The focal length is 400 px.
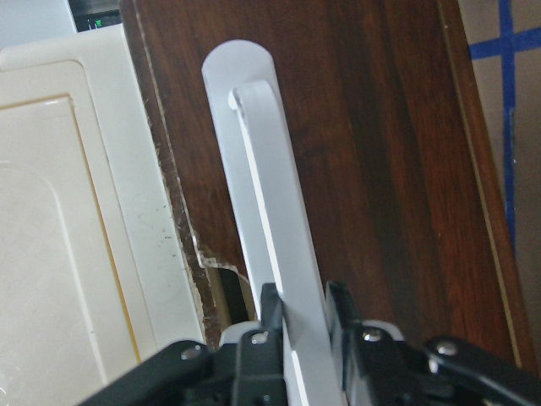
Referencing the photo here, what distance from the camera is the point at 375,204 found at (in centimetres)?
24.6

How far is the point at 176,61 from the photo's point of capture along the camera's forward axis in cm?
23.1

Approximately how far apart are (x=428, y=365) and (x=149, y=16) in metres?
0.225

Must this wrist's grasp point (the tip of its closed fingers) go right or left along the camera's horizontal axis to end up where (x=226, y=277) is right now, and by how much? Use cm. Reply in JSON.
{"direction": "left", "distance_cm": 4.1}

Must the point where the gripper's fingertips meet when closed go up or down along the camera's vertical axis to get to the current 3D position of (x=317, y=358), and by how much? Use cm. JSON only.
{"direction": "down", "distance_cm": 1.9}

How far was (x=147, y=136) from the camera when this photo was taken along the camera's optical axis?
23.3 cm

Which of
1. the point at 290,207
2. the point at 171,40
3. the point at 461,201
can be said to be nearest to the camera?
the point at 290,207

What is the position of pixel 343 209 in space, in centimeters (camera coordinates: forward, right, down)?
(24.4, 4.1, 0.5)

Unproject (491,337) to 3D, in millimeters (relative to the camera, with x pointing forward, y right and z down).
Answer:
(256, 139, 88)

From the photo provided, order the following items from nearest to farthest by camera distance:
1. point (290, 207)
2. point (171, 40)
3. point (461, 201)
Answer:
point (290, 207), point (171, 40), point (461, 201)

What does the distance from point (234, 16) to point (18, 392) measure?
9.98 inches

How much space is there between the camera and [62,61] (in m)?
0.228

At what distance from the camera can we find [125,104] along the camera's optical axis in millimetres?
232

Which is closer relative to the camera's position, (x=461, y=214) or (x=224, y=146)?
(x=224, y=146)

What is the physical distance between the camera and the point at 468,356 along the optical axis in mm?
99

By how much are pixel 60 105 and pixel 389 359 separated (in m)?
0.222

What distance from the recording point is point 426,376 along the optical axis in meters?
0.098

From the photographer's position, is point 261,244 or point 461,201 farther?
point 461,201

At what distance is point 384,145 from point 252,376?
0.625 feet

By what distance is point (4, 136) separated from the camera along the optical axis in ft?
0.736

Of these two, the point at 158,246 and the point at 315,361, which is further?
the point at 158,246

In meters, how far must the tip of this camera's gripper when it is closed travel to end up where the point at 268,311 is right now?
0.035

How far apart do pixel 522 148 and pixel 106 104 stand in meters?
0.244

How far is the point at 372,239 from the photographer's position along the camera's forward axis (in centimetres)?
24.6

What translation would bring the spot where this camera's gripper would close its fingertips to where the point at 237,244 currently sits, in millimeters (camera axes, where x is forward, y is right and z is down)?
(77, -35, -13)

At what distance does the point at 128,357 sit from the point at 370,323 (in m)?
0.173

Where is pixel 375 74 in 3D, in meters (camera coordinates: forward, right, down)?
(0.245, 0.061, -0.079)
